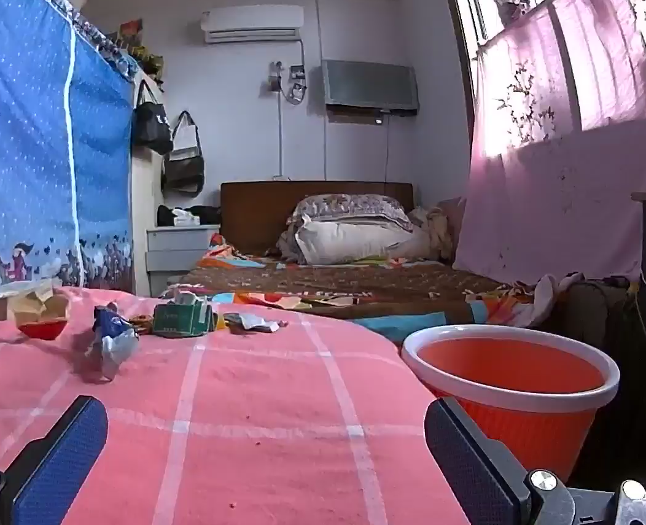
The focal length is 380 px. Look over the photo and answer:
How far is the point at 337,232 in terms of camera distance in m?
2.194

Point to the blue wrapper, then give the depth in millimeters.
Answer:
(110,340), 242 millimeters

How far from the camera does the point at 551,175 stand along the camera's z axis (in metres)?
1.303

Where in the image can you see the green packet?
(182, 318)

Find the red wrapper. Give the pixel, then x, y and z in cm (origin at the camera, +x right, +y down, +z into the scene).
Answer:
[40,317], at (-26.6, 4.9, 28.4)

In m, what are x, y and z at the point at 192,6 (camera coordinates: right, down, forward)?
(-0.983, -2.192, 2.516)

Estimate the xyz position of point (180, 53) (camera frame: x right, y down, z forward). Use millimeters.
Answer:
(-1065, -1718, 2558)

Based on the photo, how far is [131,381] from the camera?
0.228 meters

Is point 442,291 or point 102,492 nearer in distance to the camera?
point 102,492

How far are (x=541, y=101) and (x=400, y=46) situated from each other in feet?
5.953

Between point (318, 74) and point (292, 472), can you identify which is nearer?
point (292, 472)

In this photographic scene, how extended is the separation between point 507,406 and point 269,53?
300.3cm

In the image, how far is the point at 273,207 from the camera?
2.608 meters

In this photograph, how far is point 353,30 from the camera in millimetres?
2696

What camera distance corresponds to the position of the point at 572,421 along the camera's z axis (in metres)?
0.258

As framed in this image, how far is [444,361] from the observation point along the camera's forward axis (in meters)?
0.490

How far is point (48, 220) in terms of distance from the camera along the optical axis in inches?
39.62

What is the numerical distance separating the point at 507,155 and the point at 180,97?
233.1 cm

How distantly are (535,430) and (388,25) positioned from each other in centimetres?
327.1
